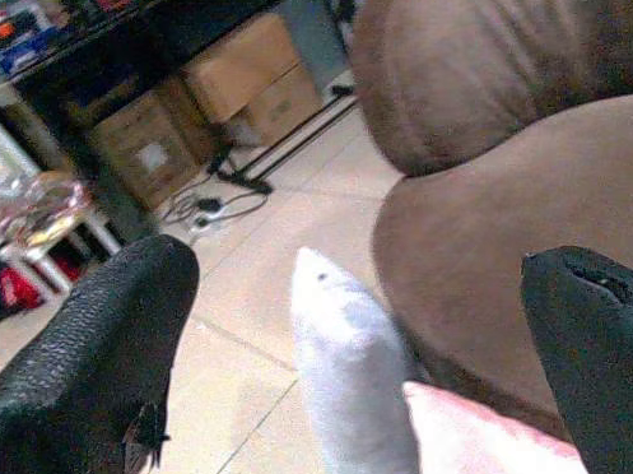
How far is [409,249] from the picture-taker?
633 mm

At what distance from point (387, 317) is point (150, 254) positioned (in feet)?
1.820

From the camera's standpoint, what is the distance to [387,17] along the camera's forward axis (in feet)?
2.236

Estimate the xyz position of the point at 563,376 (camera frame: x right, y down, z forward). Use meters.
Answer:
(0.042, 0.024, 0.088)

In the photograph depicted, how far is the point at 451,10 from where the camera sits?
0.678 m

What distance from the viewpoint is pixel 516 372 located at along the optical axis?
0.469 m

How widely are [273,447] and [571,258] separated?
981mm

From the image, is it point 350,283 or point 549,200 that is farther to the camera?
point 350,283

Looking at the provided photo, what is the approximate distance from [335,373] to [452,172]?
0.328m

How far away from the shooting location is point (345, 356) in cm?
57.1

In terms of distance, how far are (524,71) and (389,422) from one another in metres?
0.508

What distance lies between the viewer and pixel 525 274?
0.337 ft

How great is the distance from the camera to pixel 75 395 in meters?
0.061

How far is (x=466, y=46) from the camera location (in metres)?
0.690

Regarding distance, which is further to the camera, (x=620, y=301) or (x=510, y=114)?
(x=510, y=114)

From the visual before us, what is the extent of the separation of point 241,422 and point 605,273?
3.489 ft

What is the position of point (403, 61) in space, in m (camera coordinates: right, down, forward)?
(0.115, -0.231, 0.678)

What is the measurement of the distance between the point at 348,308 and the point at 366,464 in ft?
0.654

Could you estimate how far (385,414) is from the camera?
23.25 inches

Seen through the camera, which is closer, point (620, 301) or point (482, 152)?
point (620, 301)

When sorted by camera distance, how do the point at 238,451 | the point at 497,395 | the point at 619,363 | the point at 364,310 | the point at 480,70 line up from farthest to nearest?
1. the point at 238,451
2. the point at 480,70
3. the point at 364,310
4. the point at 497,395
5. the point at 619,363

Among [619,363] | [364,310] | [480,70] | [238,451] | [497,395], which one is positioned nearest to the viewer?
[619,363]

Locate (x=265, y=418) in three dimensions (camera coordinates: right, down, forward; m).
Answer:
(-0.102, 0.365, 1.041)
